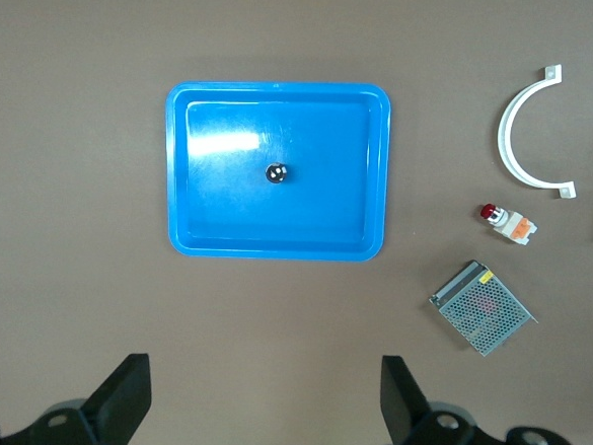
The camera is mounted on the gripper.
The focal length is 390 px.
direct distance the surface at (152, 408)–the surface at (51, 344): 8 in
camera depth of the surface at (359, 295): 26 in
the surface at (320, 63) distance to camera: 24 in
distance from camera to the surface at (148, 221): 25 in
